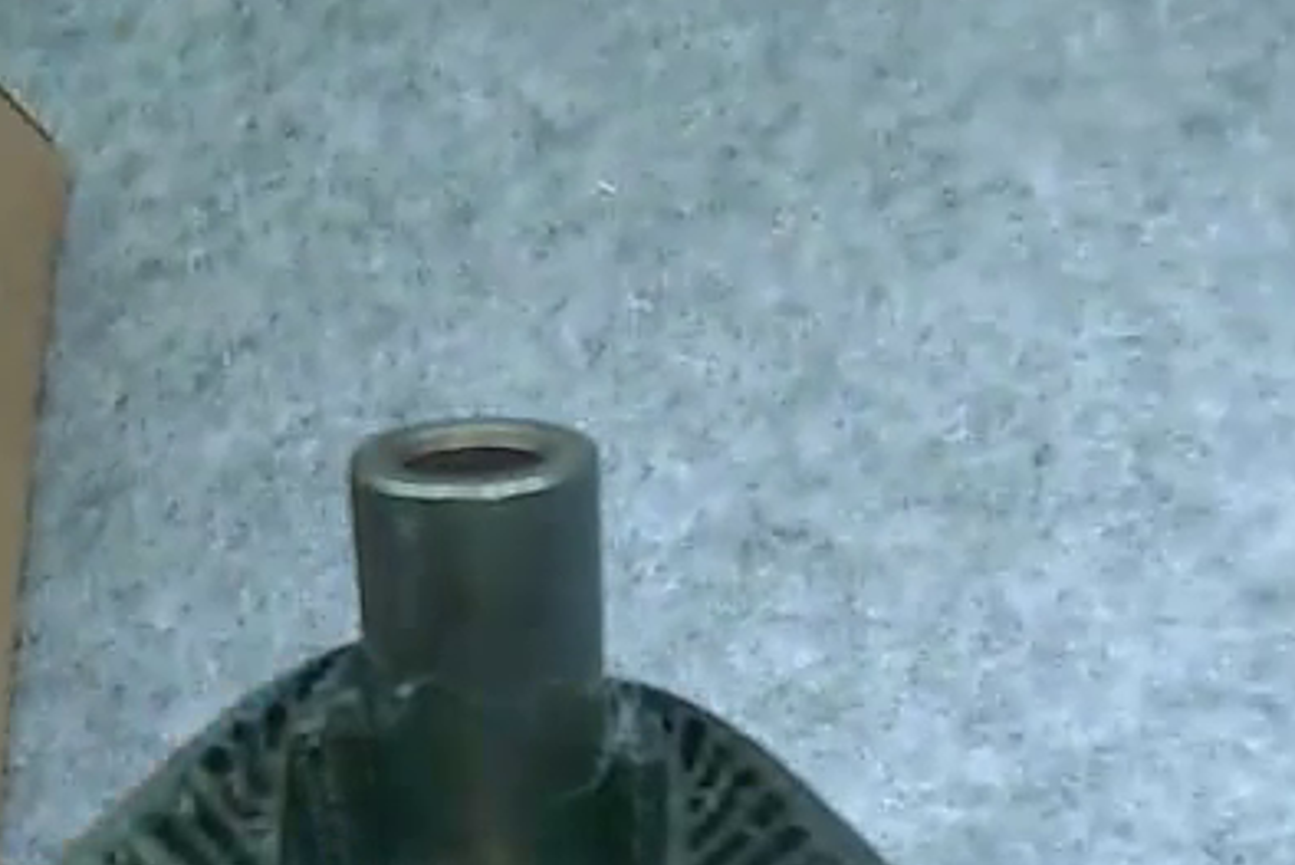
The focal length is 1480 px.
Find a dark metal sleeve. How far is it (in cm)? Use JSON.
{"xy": [474, 514], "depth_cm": 9.8}
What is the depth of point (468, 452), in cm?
10.6
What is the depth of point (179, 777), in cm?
10.2
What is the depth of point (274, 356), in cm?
21.3
